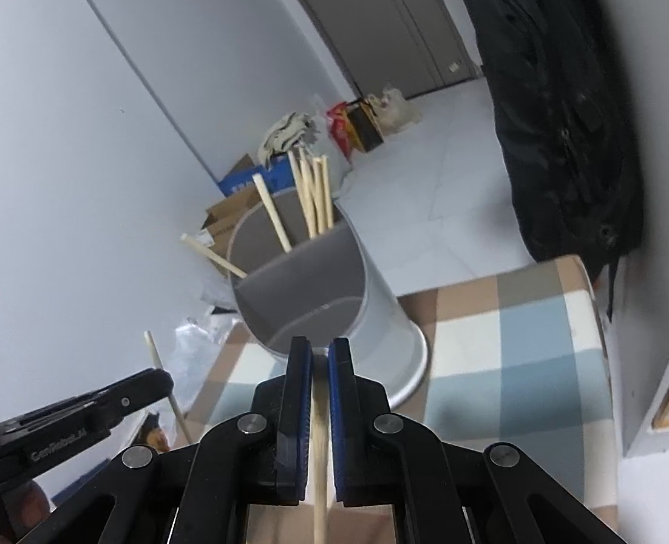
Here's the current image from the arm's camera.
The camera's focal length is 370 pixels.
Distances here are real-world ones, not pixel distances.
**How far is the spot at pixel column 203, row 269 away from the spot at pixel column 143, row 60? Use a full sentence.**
In the real scene, the spot at pixel column 203, row 269 and the spot at pixel column 143, row 60 are separated by 877 millimeters, point to point.

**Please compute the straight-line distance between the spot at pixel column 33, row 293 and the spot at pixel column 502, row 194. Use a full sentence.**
The 3D distance between the spot at pixel column 33, row 293 and the spot at pixel column 502, row 194 comes to 1472 millimeters.

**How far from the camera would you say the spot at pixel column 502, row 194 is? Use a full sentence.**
The spot at pixel column 502, row 194 appears at a camera distance of 1120 millimeters.

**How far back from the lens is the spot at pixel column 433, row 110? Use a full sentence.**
The spot at pixel column 433, row 110 is at a depth of 1948 millimeters.

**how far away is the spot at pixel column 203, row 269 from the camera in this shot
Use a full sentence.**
The depth of the spot at pixel column 203, row 269 is 1332 millimeters.

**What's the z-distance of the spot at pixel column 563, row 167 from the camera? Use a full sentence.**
The spot at pixel column 563, row 167 lies at roughly 316 millimeters from the camera.

